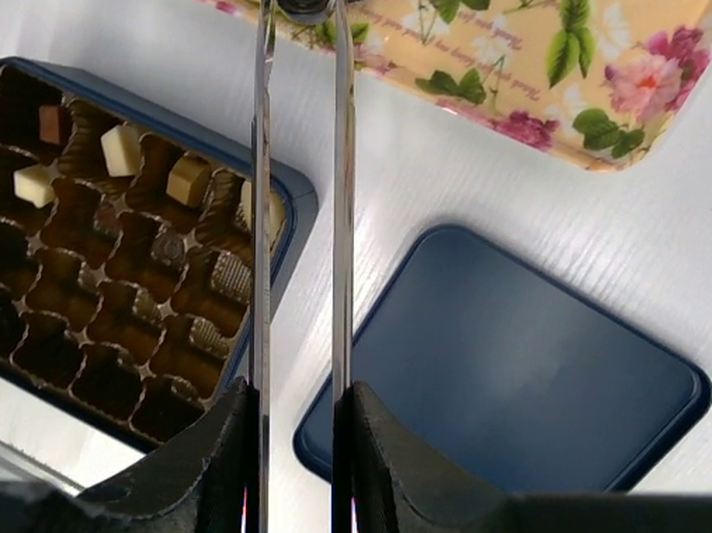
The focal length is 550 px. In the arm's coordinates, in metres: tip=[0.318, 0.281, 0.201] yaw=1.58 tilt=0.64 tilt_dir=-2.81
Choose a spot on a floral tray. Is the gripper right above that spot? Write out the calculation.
Floral tray: at (582, 72)
Spot straight below the gripper: (378, 271)
Offset right in the image ≈ 0.096 m
Offset up in the image ≈ 0.104 m
Image right, in the arm's axes = (cos(yaw), sin(yaw)) = (cos(1.58), sin(1.58)) = (-0.009, 1.000)
Image up, in the arm's axes = (-sin(yaw), cos(yaw)) = (-1.000, -0.009)
Move = offset right × image right + offset up × image up = 0.096 × (-0.009, 1.000) + 0.104 × (-1.000, -0.009) = (-0.105, 0.095) m
New position = tip + move = (0.318, 0.281) + (-0.105, 0.095) = (0.213, 0.376) m
Distance to move = √((-0.105)² + 0.095²) = 0.142 m
Lined up (within 0.02 m)? 0.142 ≥ 0.02, so no
